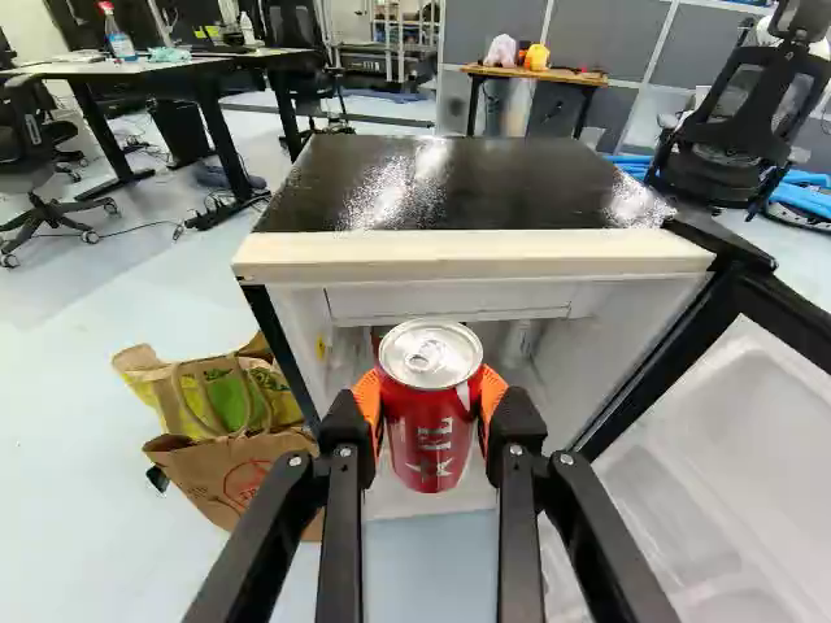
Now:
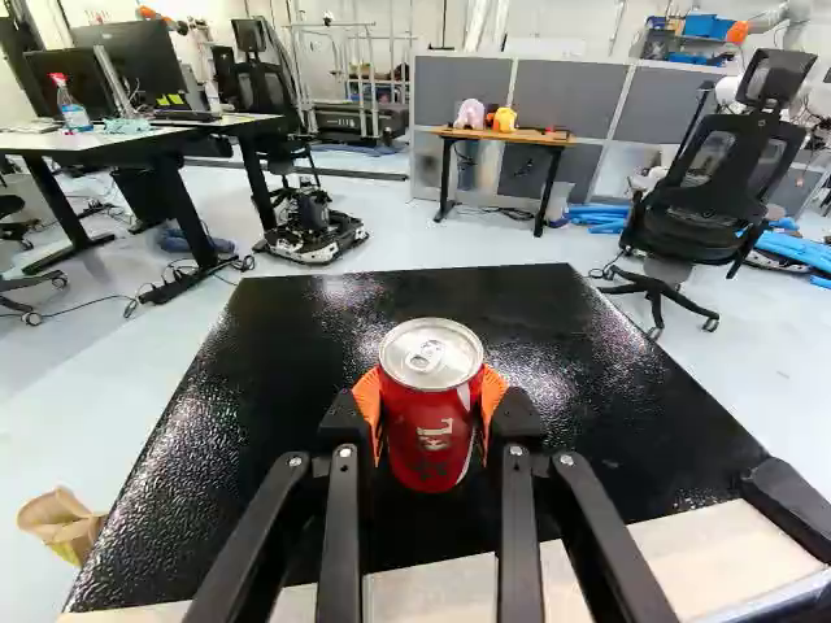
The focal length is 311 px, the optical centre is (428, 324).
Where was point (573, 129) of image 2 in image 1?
[608, 69]
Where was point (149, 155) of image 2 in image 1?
[192, 83]
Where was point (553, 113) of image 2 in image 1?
[589, 53]
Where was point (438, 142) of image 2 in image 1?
[466, 82]
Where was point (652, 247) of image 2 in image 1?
[675, 188]
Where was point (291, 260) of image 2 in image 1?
hidden
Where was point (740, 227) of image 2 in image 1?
[763, 168]
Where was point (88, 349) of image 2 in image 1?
[144, 265]
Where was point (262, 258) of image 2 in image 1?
hidden
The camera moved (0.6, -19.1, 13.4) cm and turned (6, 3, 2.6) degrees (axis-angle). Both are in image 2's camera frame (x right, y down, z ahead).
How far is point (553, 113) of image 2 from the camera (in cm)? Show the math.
In image 1: (589, 53)
Lens distortion: small
With the camera's turn undone = (589, 53) rotated by (-6, -3, -2.6) degrees = (547, 105)
Disparity in y = 105 - 113 = -8 px, too small to triangulate
Estimated depth ≈ 253.8 cm
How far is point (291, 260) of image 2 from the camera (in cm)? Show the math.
In image 1: hidden, so can't triangulate
Estimated depth ≈ 210.0 cm
